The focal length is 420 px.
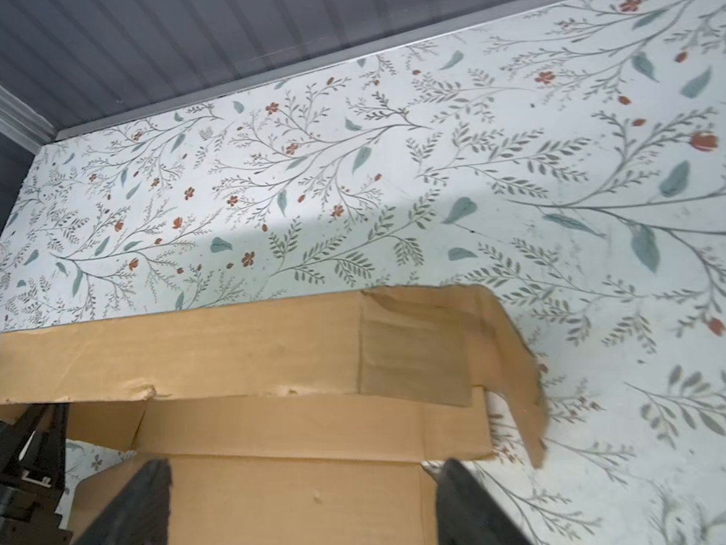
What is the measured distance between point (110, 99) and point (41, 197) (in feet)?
0.623

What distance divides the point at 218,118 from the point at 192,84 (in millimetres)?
119

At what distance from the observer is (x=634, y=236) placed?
13.11 inches

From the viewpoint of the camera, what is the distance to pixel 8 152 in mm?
651

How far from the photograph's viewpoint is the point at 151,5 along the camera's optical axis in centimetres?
47.4

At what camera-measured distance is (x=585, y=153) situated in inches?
14.37

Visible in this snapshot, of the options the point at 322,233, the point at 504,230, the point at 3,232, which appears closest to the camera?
the point at 504,230

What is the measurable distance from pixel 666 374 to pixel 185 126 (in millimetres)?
567

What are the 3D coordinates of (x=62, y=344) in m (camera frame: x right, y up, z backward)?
(-0.192, -0.043, -0.243)

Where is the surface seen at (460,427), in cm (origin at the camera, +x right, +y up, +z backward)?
(6.6, -10.2, -31.9)

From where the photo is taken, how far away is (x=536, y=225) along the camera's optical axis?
35.6cm

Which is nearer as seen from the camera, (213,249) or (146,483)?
(146,483)

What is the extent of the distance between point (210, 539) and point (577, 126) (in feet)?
1.459

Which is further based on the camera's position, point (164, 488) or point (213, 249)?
point (213, 249)

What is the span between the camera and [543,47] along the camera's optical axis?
411 millimetres

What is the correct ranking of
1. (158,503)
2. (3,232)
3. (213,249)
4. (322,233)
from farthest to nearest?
(3,232)
(213,249)
(322,233)
(158,503)

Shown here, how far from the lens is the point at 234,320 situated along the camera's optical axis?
212mm

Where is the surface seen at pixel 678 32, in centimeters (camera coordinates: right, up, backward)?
(25.7, 18.8, -37.7)

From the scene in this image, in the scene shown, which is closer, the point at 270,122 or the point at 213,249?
the point at 213,249

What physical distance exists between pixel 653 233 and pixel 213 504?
1.294 ft

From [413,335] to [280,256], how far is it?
257mm

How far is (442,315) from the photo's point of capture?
0.646 ft

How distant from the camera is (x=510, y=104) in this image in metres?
0.401
